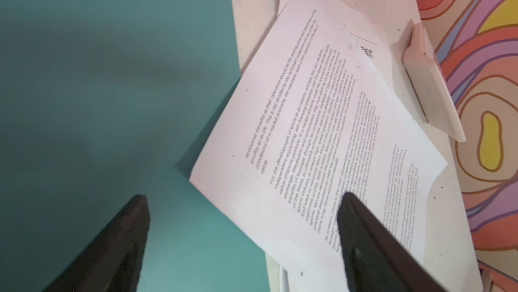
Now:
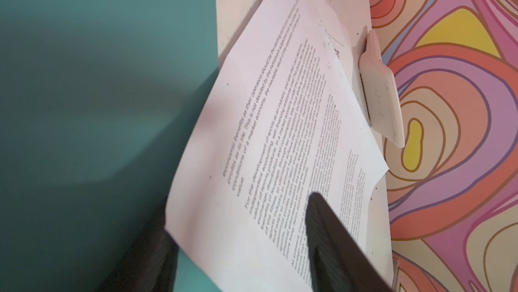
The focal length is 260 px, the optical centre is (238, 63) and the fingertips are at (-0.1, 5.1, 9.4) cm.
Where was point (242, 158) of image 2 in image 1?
[264, 145]
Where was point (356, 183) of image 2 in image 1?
[406, 177]
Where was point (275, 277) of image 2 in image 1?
[306, 244]
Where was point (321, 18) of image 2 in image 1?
[344, 23]
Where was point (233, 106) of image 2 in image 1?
[254, 106]
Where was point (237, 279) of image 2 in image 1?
[265, 235]
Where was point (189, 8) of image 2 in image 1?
[213, 38]
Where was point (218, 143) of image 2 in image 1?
[239, 134]
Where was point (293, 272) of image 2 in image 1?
[326, 245]
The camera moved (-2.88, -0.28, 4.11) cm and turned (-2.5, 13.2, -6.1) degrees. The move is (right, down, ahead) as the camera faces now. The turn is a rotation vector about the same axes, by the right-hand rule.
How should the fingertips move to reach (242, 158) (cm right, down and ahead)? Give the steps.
In image 1: (264, 145)
Lens distortion: small
With the camera's turn undone = (264, 145) rotated by (2.5, -13.2, 6.1) degrees = (196, 132)
Shift in x = 196 - 242 = -46 px
Pixels from centre = 196 - 238 = -42 px
Depth = (focal length × move right - pixels from centre × move ahead) / shift = (260 × (-2.88) - (-42) × 4.11) / (-46) = (-748.8 - (-172.62)) / (-46) = -576.18 / (-46) = 12.5 cm
Right of the camera ≈ 0.2 cm
Down from the camera ≈ 4.3 cm
From the fingertips = (right, down, depth) - fingertips = (0.2, 4.3, 12.5) - (-0.1, 5.1, 9.4) = (0.3, -0.8, 3.1) cm
Would closing now pinch that exact spot? no
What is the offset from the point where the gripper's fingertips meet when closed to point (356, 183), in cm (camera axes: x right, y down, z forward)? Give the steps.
In image 1: (406, 177)
Lens distortion: small
With the camera's turn undone = (406, 177) rotated by (2.5, -13.2, 6.1) degrees = (319, 165)
Shift in x = 319 - 356 = -37 px
Pixels from centre = 319 - 238 = 81 px
Depth = (focal length × move right - pixels from centre × move ahead) / shift = (260 × (-2.88) - 81 × 4.11) / (-37) = (-748.8 - 332.91) / (-37) = -1081.71 / (-37) = 29.2 cm
Right of the camera ≈ 13.1 cm
Down from the camera ≈ 12.6 cm
From the fingertips = (right, down, depth) - fingertips = (13.1, 12.6, 29.2) - (-0.1, 5.1, 9.4) = (13.2, 7.5, 19.8) cm
Would closing now pinch that exact spot? no
